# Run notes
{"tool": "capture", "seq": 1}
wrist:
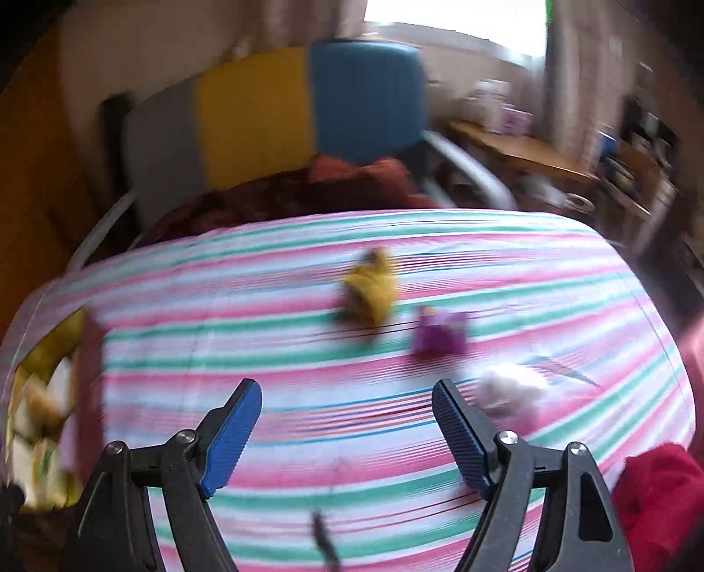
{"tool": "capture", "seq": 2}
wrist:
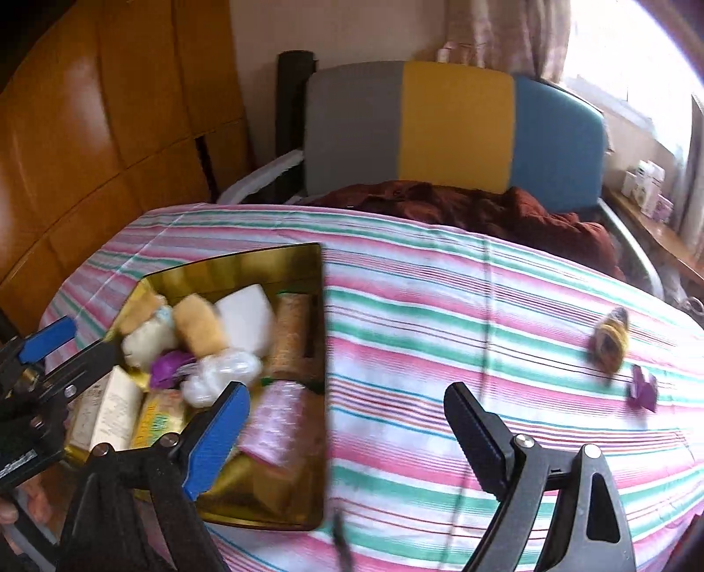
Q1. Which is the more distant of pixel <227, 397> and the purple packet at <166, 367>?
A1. The purple packet at <166, 367>.

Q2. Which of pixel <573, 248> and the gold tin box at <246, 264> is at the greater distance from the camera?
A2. Pixel <573, 248>.

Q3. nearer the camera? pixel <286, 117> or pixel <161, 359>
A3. Pixel <161, 359>.

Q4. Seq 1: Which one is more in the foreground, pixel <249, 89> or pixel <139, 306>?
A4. Pixel <139, 306>.

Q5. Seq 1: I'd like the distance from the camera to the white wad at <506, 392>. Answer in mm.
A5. Approx. 182 mm.

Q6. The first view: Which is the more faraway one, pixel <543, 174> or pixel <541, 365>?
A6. Pixel <543, 174>.

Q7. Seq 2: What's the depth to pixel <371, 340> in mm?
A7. Approx. 265 mm.

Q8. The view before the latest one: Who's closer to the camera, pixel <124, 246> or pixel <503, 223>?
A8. Pixel <503, 223>.

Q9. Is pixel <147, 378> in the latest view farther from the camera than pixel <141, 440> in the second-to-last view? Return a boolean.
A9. True

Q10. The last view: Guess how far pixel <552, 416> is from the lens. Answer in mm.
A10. Approx. 184 mm.

